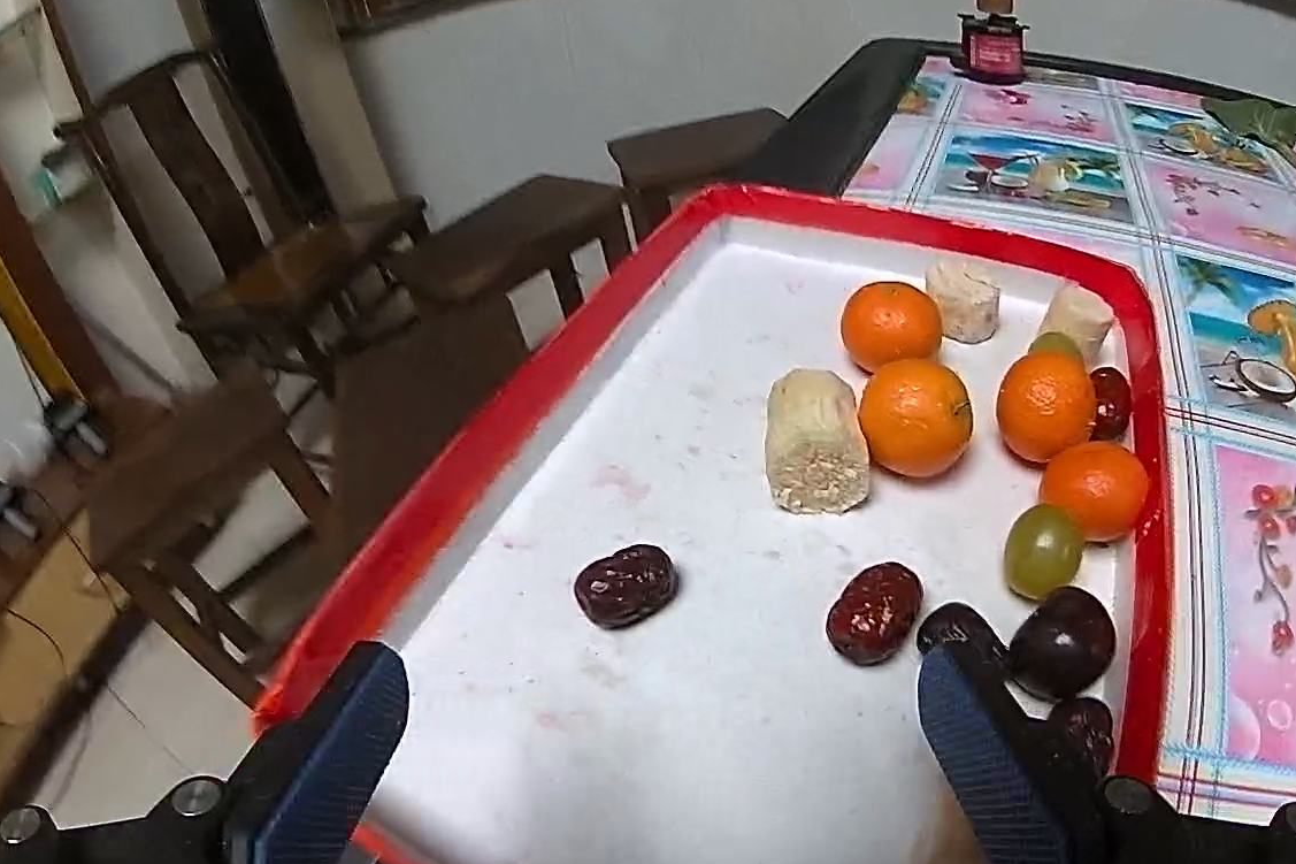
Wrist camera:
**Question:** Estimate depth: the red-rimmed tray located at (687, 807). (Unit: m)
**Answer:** 0.156m

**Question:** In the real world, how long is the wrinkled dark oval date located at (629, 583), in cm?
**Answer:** 2.8cm

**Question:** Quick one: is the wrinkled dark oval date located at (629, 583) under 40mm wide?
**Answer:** yes

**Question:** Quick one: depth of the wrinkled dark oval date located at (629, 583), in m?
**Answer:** 0.188m

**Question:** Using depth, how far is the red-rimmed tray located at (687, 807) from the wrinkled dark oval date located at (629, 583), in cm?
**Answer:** 6.1cm

